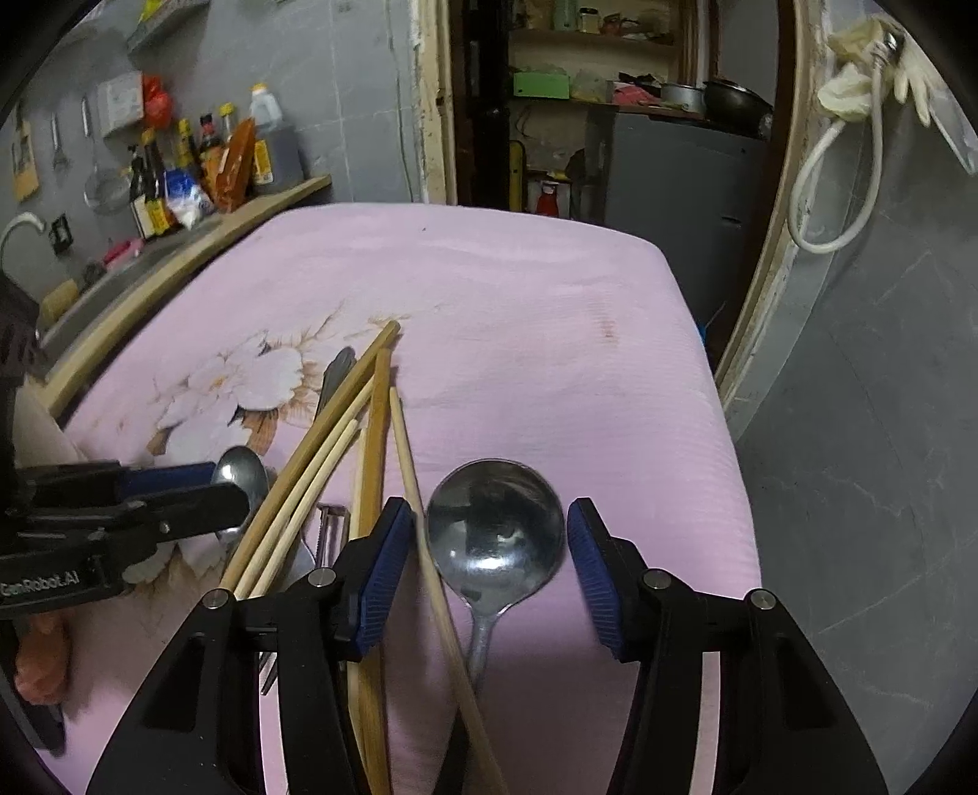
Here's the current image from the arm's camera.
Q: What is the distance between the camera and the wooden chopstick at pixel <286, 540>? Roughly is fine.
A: 5 inches.
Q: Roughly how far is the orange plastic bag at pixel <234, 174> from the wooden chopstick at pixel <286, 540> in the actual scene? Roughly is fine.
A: 29 inches.
